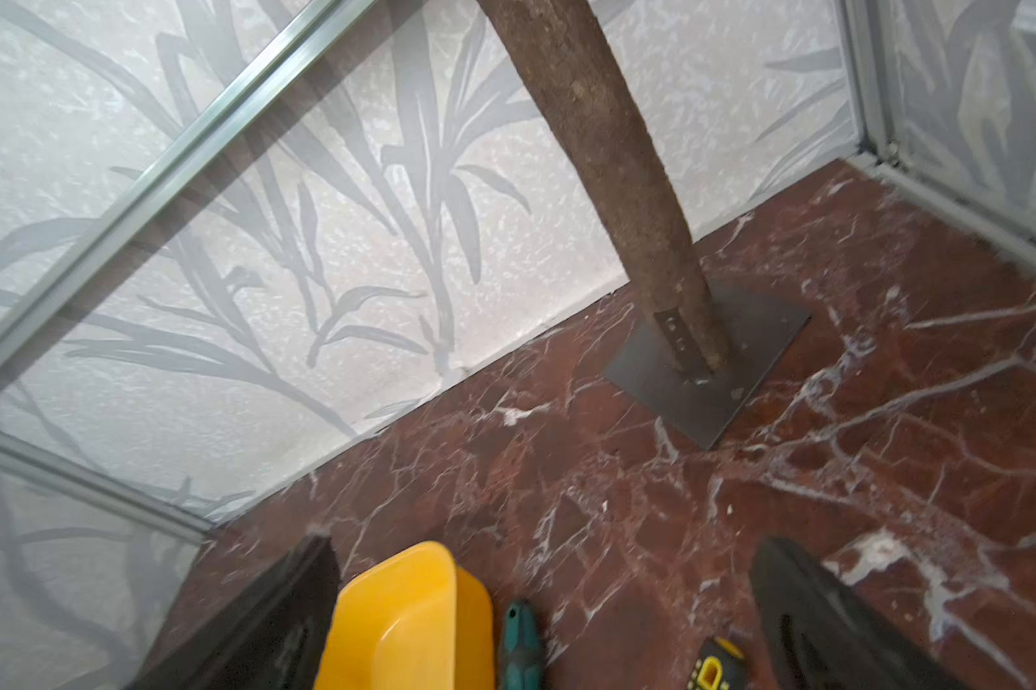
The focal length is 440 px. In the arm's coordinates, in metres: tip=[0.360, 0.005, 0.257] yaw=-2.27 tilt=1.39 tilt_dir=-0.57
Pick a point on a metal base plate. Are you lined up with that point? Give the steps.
Metal base plate: pixel (711, 406)
Spot straight below the gripper: below the picture
Gap right in the picture: about 0.002 m
Gap up in the picture: about 0.195 m
Picture right, in the arm's axes = (cos(yaw), sin(yaw)) = (cos(-2.27), sin(-2.27)) = (-0.644, -0.765)
Picture up, in the arm's axes = (-sin(yaw), cos(yaw)) = (0.765, -0.644)
Move = gap right * picture right + gap up * picture up = 0.002 * (-0.644, -0.765) + 0.195 * (0.765, -0.644) = (0.148, -0.127) m
New position = tip + move = (0.360, 0.005) + (0.148, -0.127) = (0.508, -0.122) m
Distance to move = sqrt(0.148^2 + (-0.127)^2) = 0.195 m
Lined up (within 0.02 m)? 0.195 >= 0.02, so no
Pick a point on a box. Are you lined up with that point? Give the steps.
Box: pixel (406, 619)
Spot straight below the gripper: below the picture
Gap right in the picture: about -0.324 m
Gap up in the picture: about 0.099 m
Picture right, in the arm's axes = (cos(yaw), sin(yaw)) = (cos(-2.27), sin(-2.27)) = (-0.644, -0.765)
Picture up, in the arm's axes = (-sin(yaw), cos(yaw)) = (0.765, -0.644)
Move = gap right * picture right + gap up * picture up = -0.324 * (-0.644, -0.765) + 0.099 * (0.765, -0.644) = (0.284, 0.184) m
New position = tip + move = (0.360, 0.005) + (0.284, 0.184) = (0.644, 0.189) m
Distance to move = sqrt(0.284^2 + 0.184^2) = 0.338 m
Lined up (within 0.02 m)? 0.338 >= 0.02, so no
